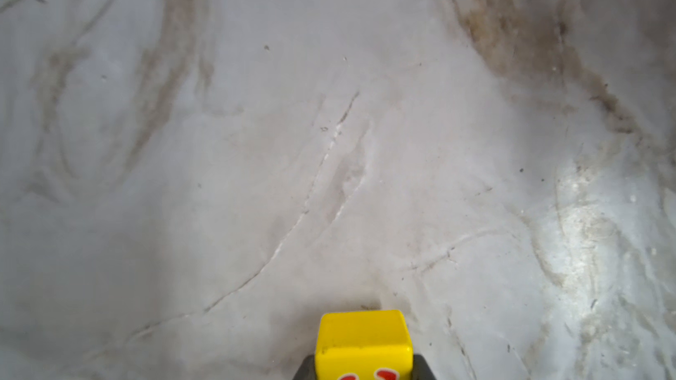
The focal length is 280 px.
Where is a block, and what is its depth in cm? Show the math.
Pixel: (363, 348)
Endpoints: (316, 374), (411, 367)
Apparent size = sqrt((411 - 316)^2 + (374 - 367)^2) = 95 px
True size ≈ 2.9 cm
Depth = focal length * true size / apparent size = 280 * 2.9 / 95 = 8.5 cm
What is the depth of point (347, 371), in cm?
8.4
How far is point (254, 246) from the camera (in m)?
0.11
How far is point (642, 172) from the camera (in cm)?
10.3
